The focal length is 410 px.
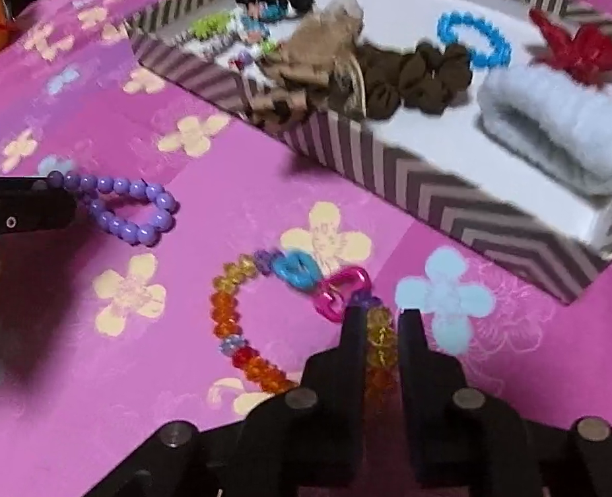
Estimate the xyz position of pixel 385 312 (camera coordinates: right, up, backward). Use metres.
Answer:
(0.028, -0.023, -0.144)

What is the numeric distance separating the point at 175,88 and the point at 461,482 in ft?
0.873

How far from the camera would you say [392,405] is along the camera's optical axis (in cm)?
12.8

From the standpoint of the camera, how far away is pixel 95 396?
14.3cm

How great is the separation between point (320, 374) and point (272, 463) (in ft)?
0.098

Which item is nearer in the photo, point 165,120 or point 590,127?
point 590,127

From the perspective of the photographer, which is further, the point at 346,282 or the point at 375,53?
the point at 375,53

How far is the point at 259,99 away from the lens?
5.78 inches

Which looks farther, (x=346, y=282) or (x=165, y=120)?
(x=165, y=120)

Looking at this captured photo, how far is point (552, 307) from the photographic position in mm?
136

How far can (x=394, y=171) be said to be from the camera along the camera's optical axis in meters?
0.151

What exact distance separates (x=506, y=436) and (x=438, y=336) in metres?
0.082

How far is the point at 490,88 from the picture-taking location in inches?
6.39

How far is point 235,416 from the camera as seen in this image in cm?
13.4

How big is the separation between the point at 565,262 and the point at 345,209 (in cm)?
9.4

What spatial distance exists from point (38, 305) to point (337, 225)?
0.154m

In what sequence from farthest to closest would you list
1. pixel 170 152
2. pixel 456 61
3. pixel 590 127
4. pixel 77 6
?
pixel 77 6
pixel 170 152
pixel 456 61
pixel 590 127

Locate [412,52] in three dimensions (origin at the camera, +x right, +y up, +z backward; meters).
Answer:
(0.054, 0.104, -0.192)

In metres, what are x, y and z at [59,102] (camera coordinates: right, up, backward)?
(-0.206, 0.110, -0.269)

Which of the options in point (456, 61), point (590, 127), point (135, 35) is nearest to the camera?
point (590, 127)

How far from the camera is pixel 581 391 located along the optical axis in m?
0.116

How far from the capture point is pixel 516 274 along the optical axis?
0.145m

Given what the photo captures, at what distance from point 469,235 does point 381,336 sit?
0.053 m
